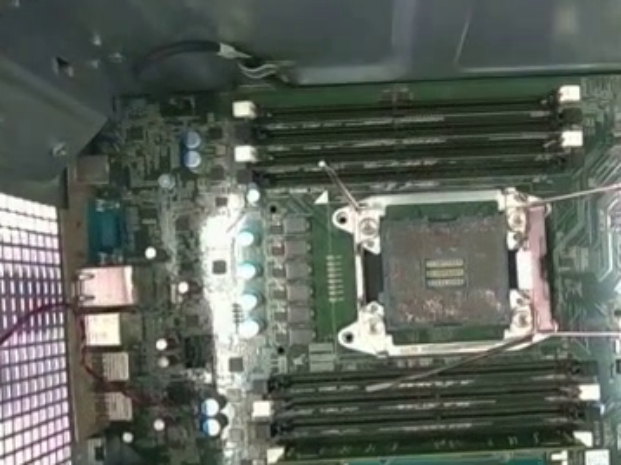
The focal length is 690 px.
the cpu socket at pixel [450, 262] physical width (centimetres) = 8.7
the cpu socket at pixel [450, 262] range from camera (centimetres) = 32.4
